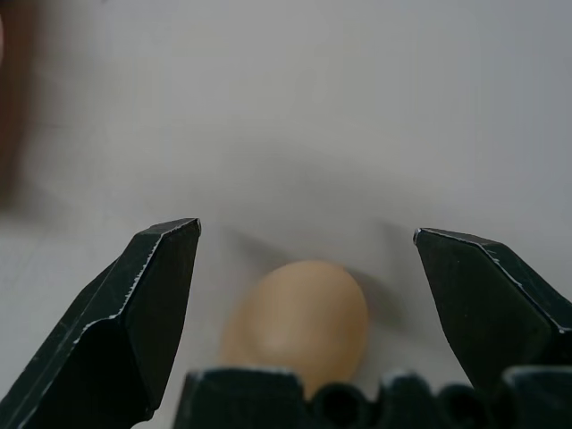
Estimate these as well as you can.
1. What depth would a depth sensor at the camera report for the surface at (250, 228)?
130 mm.
2. Tell me how far into the scene the surface at (282, 224) sits, measured from the camera.
131 mm.
3. Which one's nearer, the surface at (323, 336) or the surface at (342, 235)?
The surface at (323, 336).
4. What's the camera depth reading for the surface at (372, 267)?
124 mm.
5. From the camera, how far is the surface at (21, 276)?
123 mm.
6. Camera distance of the surface at (31, 226)?
128 mm.
7. Say how far the surface at (21, 276) is from the surface at (342, 235).
115 mm.
